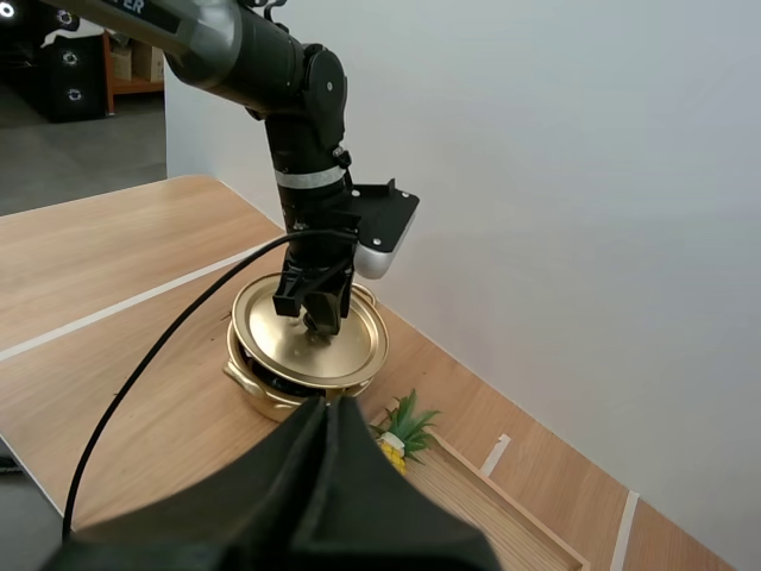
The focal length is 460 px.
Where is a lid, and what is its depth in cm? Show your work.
Location: (307, 357)
Opposite edges: (232, 317), (386, 349)
Span in pixels = sqrt((386 - 232)**2 + (349 - 317)**2) = 157 px
Physical span ~ 16.6 cm
Depth = focal length * physical span / span in pixels = 460 * 16.6 / 157 = 48.6 cm
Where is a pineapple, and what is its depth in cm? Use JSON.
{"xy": [402, 437], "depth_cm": 47.1}
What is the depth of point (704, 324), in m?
0.455
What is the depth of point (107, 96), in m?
2.119
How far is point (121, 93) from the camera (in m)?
2.198
